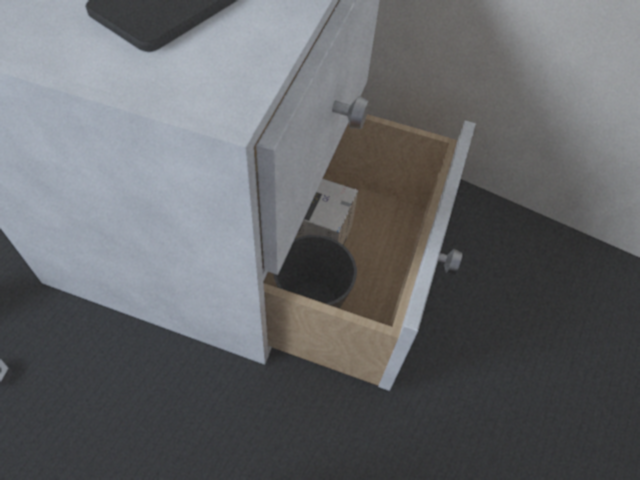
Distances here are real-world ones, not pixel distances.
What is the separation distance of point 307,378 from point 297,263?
126 mm

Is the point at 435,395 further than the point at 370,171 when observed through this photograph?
No

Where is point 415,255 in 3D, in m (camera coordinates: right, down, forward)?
(0.093, 0.015, 0.541)

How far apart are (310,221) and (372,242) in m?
0.112

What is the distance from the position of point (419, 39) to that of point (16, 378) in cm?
58.3

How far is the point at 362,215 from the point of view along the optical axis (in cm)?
71.7

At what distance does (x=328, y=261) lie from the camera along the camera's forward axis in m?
0.623

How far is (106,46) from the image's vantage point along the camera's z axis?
0.368 metres

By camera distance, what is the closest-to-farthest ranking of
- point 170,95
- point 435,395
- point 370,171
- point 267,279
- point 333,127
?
1. point 170,95
2. point 333,127
3. point 435,395
4. point 267,279
5. point 370,171

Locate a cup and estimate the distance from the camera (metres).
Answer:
(318, 270), 0.639 metres

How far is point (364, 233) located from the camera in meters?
0.702

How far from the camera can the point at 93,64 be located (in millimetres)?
358

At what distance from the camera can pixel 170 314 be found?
1.942 feet

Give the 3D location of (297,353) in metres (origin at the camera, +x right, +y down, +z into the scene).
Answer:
(-0.024, 0.123, 0.605)

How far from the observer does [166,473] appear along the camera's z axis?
21.61 inches

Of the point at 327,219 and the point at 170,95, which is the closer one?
the point at 170,95

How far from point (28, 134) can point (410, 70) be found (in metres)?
0.450

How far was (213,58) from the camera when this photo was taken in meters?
0.367
